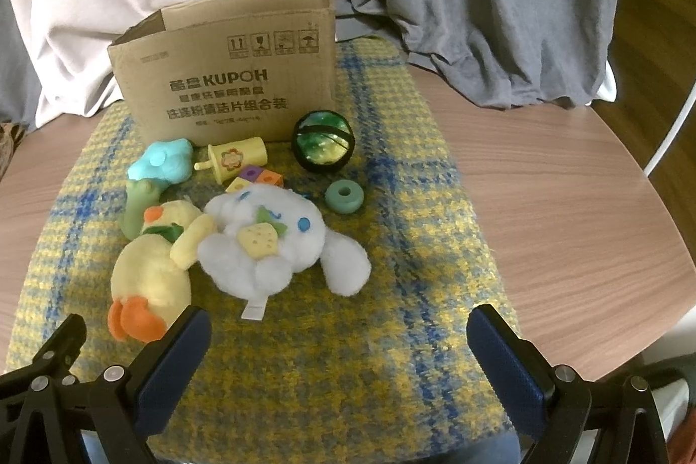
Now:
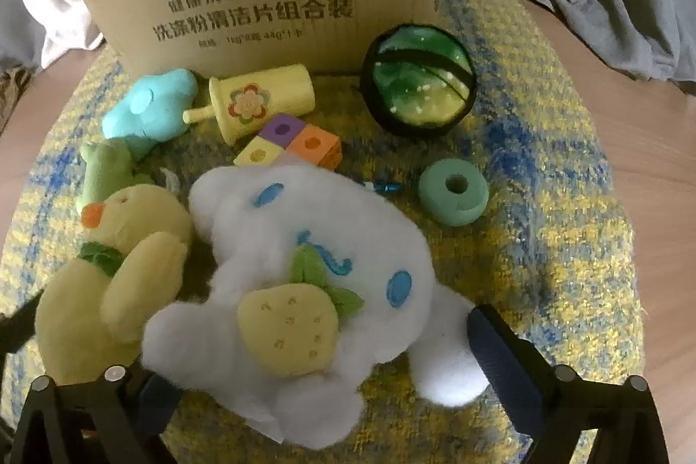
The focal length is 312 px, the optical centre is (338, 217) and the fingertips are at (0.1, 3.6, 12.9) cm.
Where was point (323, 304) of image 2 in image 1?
[271, 229]
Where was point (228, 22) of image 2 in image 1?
[215, 111]
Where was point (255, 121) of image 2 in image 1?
[235, 169]
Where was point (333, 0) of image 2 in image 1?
[275, 99]
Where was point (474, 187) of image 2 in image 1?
[354, 192]
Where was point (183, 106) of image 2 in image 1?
[189, 161]
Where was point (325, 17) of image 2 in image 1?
[271, 108]
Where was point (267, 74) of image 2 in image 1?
[241, 142]
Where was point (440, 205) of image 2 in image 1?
[336, 203]
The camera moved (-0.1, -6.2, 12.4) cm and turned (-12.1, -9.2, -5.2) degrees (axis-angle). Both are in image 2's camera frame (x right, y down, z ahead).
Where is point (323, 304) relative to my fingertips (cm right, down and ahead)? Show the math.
Same point in image 1: (271, 229)
Lens distortion: small
Corrected for the turn = (271, 229) rotated by (12.1, 9.2, 5.2) degrees = (324, 159)
Parallax in y = 159 − 304 = -145 px
Pixels from centre = 159 − 217 = -58 px
Depth = (focal length × move down − pixels from centre × move ahead) / parallax = (312 × (-6.2) − (-58) × 12.4) / (-145) = (-1934.4 − (-719.2)) / (-145) = -1215.2 / (-145) = 8.4 cm
Right of the camera = (x − centre x) × depth / focal length = (323 − 338) × 8.4 / 312 = -0.4 cm
Down from the camera = (y − centre y) × depth / focal length = (304 − 217) × 8.4 / 312 = 2.3 cm
From the fingertips = (right, down, depth) − fingertips = (-0.4, 2.3, 8.4) − (0.1, 3.6, 12.9) = (-0.5, -1.3, -4.5) cm
Would the fingertips close on that exact spot? no
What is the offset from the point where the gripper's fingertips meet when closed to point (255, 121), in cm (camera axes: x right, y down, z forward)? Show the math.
Same point in image 1: (235, 169)
Lens distortion: too large to triangulate
Depth ≈ 15.7 cm
Right of the camera ≈ -4.5 cm
Down from the camera ≈ -5.2 cm
From the fingertips = (right, down, depth) − fingertips = (-4.5, -5.2, 15.7) − (0.1, 3.6, 12.9) = (-4.6, -8.8, 2.8) cm
Would the fingertips close on that exact spot? no
